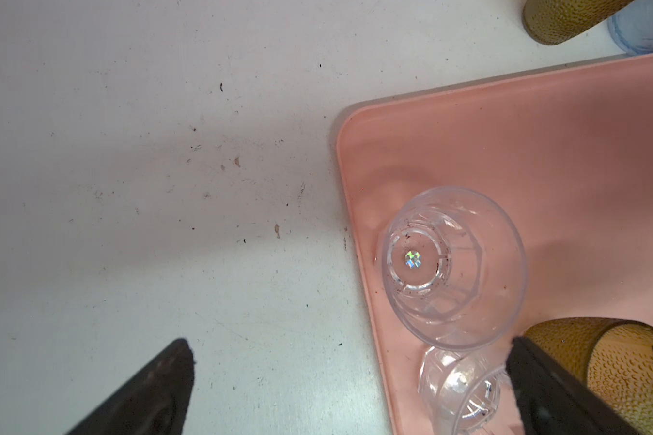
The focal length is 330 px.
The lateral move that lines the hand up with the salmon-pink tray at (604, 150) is 0.235m to the right.
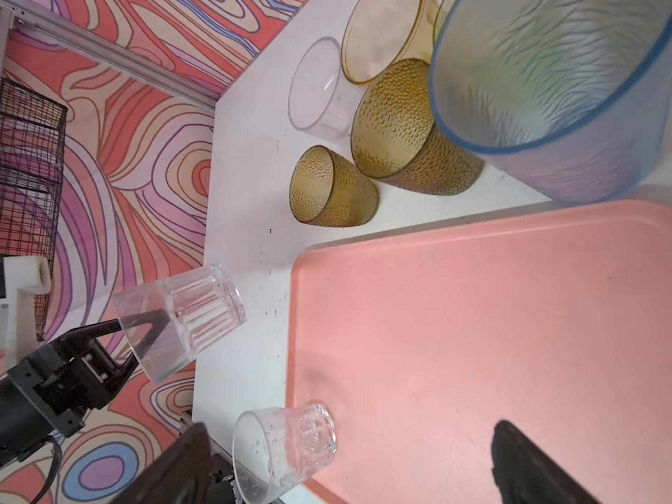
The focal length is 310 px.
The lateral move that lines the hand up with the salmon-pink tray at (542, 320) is 0.138m to the right.
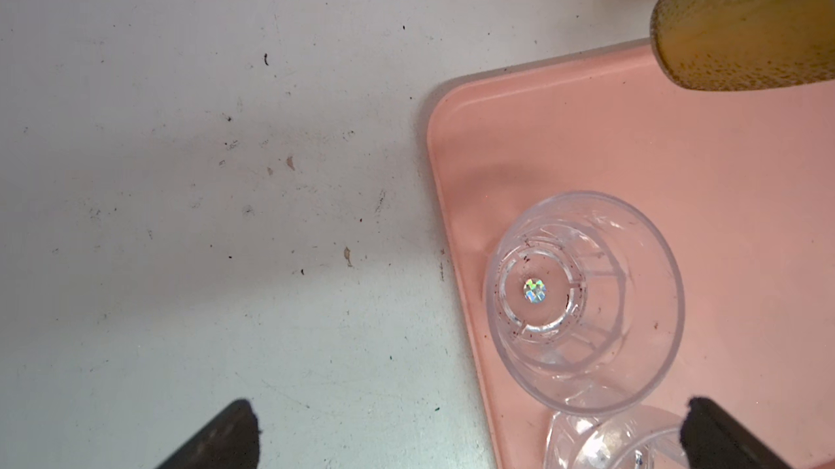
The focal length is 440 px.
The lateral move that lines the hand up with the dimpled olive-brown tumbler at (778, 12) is 0.112m to the right.
